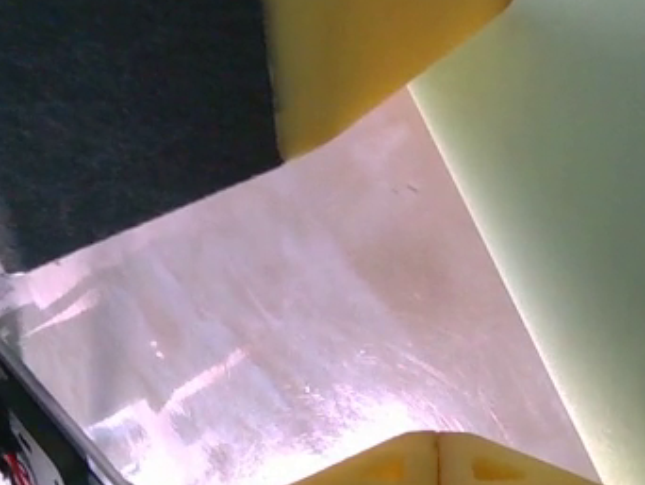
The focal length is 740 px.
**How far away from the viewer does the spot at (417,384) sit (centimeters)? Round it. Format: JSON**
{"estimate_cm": 14}

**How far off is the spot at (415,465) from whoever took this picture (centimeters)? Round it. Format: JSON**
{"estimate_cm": 8}

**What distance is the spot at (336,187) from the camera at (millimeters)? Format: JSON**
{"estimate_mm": 138}

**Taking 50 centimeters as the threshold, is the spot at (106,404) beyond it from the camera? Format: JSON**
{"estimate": false}

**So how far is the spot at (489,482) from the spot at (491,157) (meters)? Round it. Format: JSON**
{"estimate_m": 0.05}

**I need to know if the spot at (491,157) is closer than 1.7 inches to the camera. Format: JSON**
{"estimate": false}

